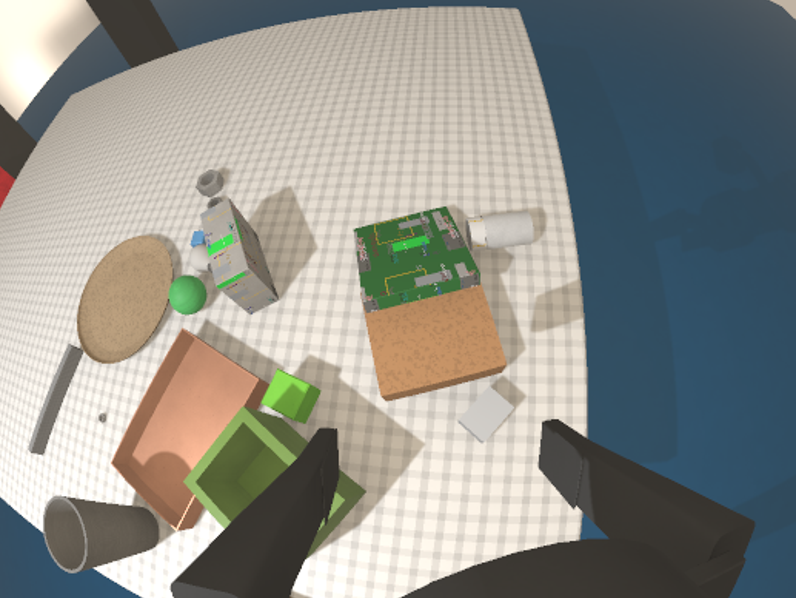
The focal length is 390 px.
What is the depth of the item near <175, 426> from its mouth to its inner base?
about 2.5 cm
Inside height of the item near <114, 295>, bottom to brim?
about 1.1 cm
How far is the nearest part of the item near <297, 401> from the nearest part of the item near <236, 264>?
about 7.9 cm
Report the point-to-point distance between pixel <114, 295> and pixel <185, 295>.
about 16.3 cm
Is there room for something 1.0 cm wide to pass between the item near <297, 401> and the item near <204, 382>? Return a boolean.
true
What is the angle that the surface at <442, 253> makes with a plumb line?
about 68°
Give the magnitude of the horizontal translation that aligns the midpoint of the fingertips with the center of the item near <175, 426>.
about 24.6 cm
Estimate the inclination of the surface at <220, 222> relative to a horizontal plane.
about 0°
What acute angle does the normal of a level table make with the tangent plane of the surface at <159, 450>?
about 90°
